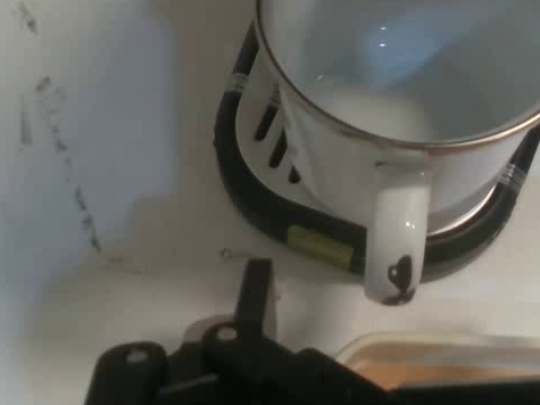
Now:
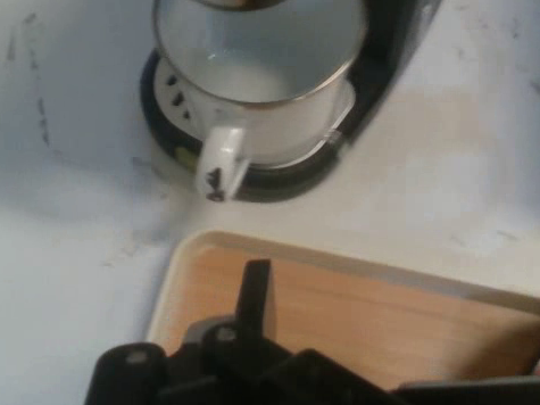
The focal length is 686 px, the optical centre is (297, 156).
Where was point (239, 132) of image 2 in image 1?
[423, 193]
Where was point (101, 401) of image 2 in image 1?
on the gripper
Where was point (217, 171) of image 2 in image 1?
[405, 261]
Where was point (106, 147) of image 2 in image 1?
[180, 241]
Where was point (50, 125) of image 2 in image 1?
[97, 224]
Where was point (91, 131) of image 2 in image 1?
[155, 222]
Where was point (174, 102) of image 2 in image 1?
[272, 162]
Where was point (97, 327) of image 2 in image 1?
out of view
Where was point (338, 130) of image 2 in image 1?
[509, 162]
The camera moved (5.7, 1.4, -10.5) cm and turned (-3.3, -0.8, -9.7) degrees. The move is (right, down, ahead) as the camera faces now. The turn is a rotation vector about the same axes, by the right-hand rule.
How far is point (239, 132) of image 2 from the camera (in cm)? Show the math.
Same point in image 1: (423, 193)
Lens distortion: small
Corrected for the turn = (423, 193) rotated by (3.3, 0.8, 9.7) degrees = (428, 175)
Disparity in x = 428 - 239 = 189 px
Pixels from centre = 428 - 297 = 131 px
Depth = (focal length * move right - pixels from centre * move ahead) / disparity = (686 * 5.7 - 131 * (-10.5)) / 189 = (3910.2 - (-1375.5)) / 189 = 5285.7 / 189 = 28.0 cm
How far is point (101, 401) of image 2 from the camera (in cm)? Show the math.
Same point in image 1: it moves with the camera, so can't triangulate
Depth: about 10.9 cm
